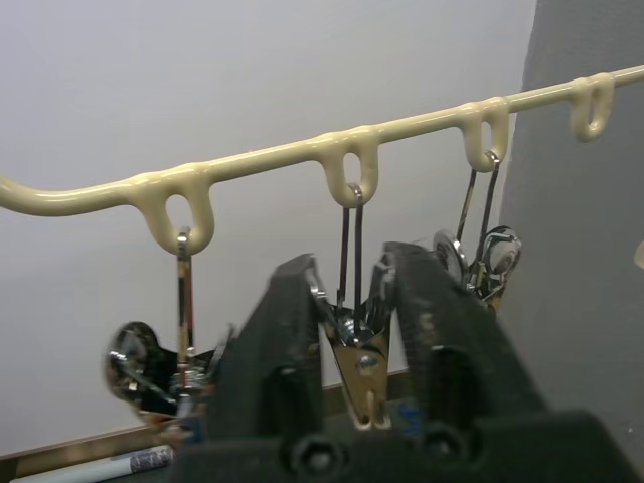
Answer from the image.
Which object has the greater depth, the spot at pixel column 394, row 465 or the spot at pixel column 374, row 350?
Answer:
spot at pixel column 374, row 350
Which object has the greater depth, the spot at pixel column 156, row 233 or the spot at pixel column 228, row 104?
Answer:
spot at pixel column 228, row 104
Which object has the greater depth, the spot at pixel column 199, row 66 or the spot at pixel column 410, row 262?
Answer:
spot at pixel column 199, row 66
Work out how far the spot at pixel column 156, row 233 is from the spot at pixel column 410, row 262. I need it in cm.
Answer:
7.7
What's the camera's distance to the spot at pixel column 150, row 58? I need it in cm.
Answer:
55.7
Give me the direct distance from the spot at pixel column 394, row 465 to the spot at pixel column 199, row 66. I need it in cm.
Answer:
63.3
